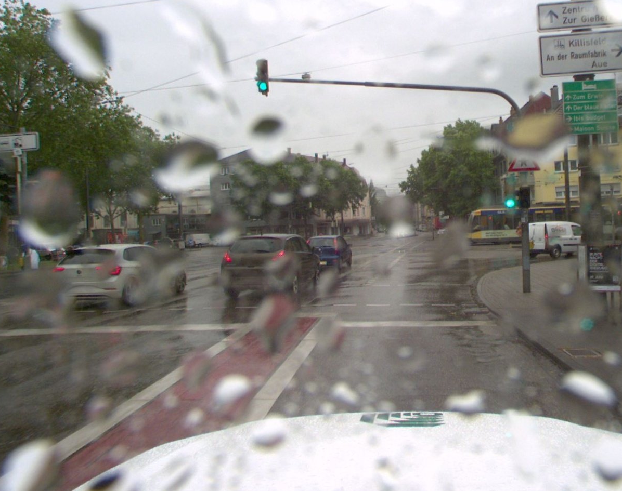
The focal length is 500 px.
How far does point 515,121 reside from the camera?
947cm

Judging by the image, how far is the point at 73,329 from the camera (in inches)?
469

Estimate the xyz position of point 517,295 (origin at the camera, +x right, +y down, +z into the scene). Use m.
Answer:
(5.06, 1.21, 11.65)

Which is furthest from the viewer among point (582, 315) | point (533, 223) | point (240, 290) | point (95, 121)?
point (95, 121)

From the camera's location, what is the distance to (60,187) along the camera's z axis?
14709mm

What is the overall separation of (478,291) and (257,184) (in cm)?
6585

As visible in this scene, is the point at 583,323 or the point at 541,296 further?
the point at 541,296

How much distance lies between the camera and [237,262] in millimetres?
12210

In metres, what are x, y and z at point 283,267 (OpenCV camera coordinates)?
(-0.54, 0.51, 12.18)

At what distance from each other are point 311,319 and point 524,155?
7.06m

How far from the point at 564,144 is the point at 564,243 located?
16.1m

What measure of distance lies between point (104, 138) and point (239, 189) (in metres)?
34.5

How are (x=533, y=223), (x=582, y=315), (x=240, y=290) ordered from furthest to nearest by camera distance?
(x=533, y=223)
(x=240, y=290)
(x=582, y=315)

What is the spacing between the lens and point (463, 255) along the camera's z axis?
26.6 metres

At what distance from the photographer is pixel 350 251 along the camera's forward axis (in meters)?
23.5

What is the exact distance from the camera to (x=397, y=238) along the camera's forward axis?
77072mm

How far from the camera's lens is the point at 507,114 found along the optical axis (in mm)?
9495

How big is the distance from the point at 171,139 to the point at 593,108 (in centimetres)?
7674

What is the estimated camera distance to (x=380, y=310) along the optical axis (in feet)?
32.8

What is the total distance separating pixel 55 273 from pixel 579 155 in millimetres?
11292

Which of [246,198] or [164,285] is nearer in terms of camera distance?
[164,285]

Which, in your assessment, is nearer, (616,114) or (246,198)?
(616,114)

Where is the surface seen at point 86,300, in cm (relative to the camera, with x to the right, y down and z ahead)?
(-470, 115, 1199)
